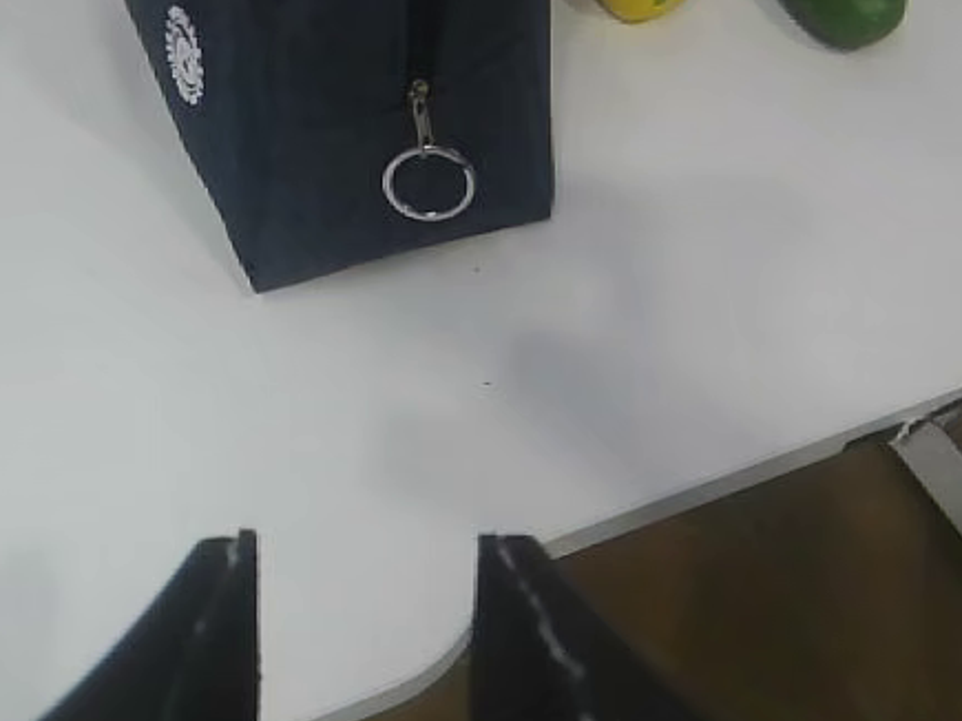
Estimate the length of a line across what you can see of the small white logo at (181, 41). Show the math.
Real size: about 4.0 cm
Edge pixels: (176, 5), (191, 105)
Size in pixels = sqrt((191 - 176)^2 + (105 - 5)^2) = 101 px
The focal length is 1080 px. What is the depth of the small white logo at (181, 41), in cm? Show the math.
Distance = focal length * real size / size in pixels = 1080 * 4.0 / 101 = 42.8 cm
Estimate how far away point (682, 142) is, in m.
0.500
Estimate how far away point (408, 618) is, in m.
0.378
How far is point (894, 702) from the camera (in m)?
1.156
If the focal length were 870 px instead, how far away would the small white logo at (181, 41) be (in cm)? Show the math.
Distance = focal length * real size / size in pixels = 870 * 4.0 / 101 = 34.5 cm
